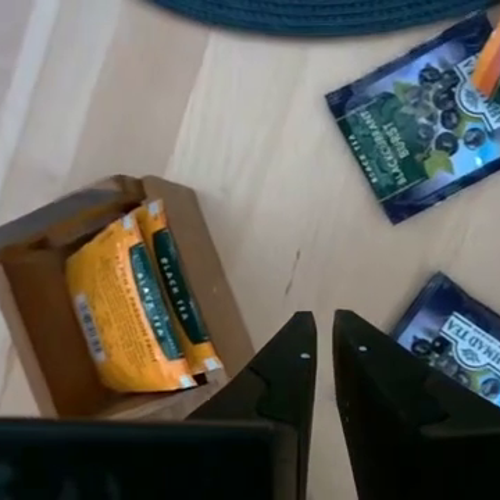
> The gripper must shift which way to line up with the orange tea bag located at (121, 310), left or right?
The orange tea bag located at (121, 310)? left.
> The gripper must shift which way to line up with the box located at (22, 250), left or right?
The box located at (22, 250)? left.
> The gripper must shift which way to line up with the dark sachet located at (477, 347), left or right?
The dark sachet located at (477, 347)? right.
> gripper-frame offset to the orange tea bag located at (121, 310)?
The gripper should go 6.7 centimetres left, 2.3 centimetres down and 5.9 centimetres forward.
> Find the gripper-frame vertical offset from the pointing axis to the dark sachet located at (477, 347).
About 4.8 centimetres down.
